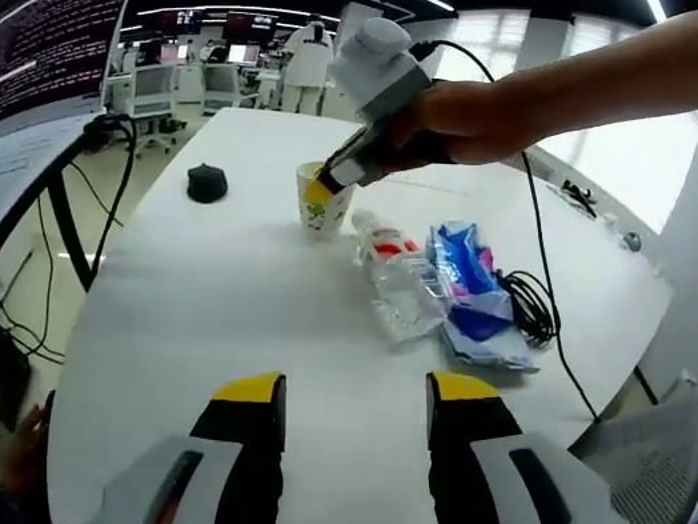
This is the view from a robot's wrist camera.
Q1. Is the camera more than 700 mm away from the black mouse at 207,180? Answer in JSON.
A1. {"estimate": false}

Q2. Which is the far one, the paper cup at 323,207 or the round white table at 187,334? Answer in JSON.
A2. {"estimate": "paper cup"}

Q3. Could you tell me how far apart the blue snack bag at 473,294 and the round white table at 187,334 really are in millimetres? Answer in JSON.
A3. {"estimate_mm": 289}

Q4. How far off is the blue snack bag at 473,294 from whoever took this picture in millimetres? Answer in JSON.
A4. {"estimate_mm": 289}

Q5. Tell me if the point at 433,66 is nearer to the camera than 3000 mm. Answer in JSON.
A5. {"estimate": false}

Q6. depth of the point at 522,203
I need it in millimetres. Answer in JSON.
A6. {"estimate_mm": 791}

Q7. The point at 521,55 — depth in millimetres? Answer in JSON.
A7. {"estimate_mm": 2311}

